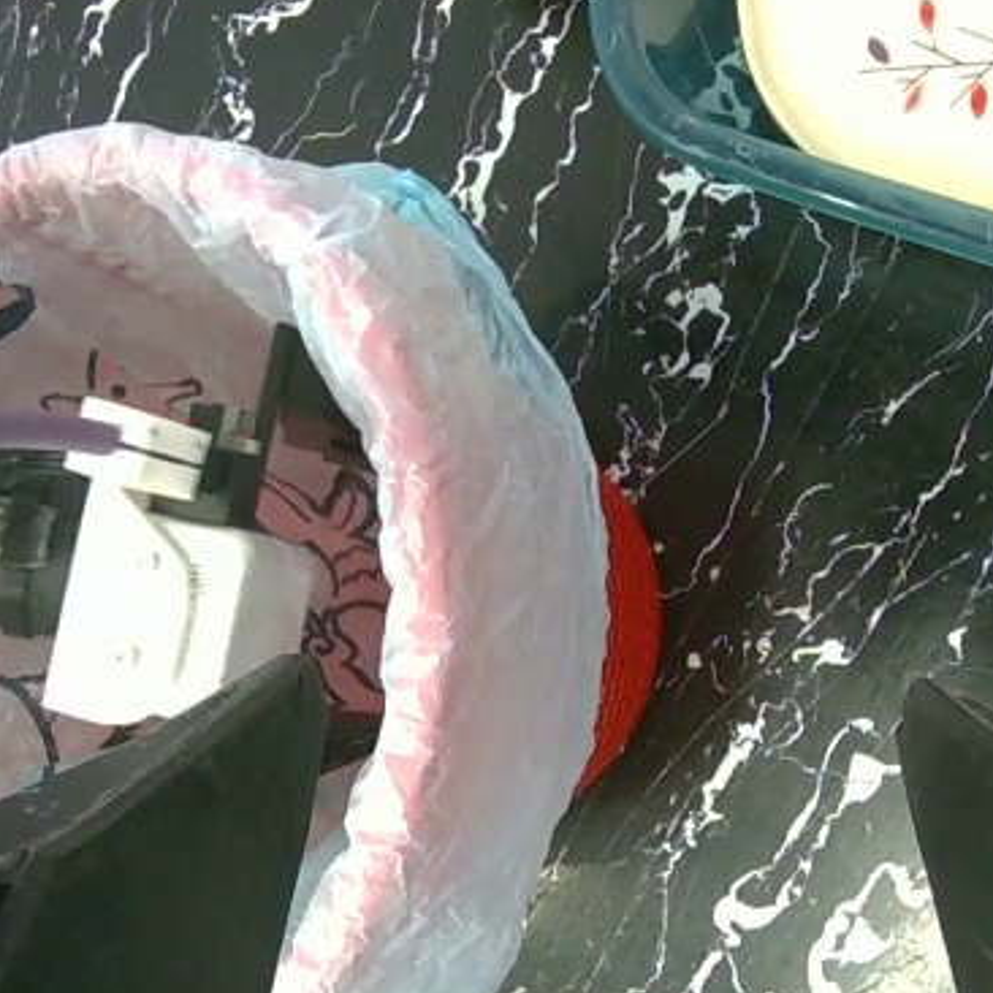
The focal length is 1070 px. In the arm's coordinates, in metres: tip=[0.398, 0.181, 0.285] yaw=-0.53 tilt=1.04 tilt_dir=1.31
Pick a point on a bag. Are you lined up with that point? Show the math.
Bag: at (118, 261)
Going straight down, the gripper lands at: (911, 680)
Offset right in the picture ≈ -0.176 m
Offset up in the picture ≈ 0.117 m
Picture right, in the arm's axes = (cos(yaw), sin(yaw)) = (cos(-0.53), sin(-0.53)) = (0.863, -0.506)
Picture up, in the arm's axes = (-sin(yaw), cos(yaw)) = (0.506, 0.863)
Move = offset right · picture right + offset up · picture up = -0.176 · (0.863, -0.506) + 0.117 · (0.506, 0.863) = (-0.093, 0.190) m
New position = tip + move = (0.398, 0.181) + (-0.093, 0.190) = (0.305, 0.371) m
Distance to move = √((-0.093)² + 0.190²) = 0.212 m
Lined up (within 0.02 m)? 0.212 ≥ 0.02, so no
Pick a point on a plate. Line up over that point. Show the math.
Plate: at (961, 47)
Going straight down, the gripper lands at: (911, 680)
Offset right in the picture ≈ 0.031 m
Offset up in the picture ≈ 0.227 m
Picture right, in the arm's axes = (cos(yaw), sin(yaw)) = (cos(-0.53), sin(-0.53)) = (0.863, -0.506)
Picture up, in the arm's axes = (-sin(yaw), cos(yaw)) = (0.506, 0.863)
Move = offset right · picture right + offset up · picture up = 0.031 · (0.863, -0.506) + 0.227 · (0.506, 0.863) = (0.142, 0.180) m
New position = tip + move = (0.398, 0.181) + (0.142, 0.180) = (0.540, 0.361) m
Distance to move = √(0.142² + 0.180²) = 0.229 m
Lined up before moving (within 0.02 m)? 0.229 ≥ 0.02, so no
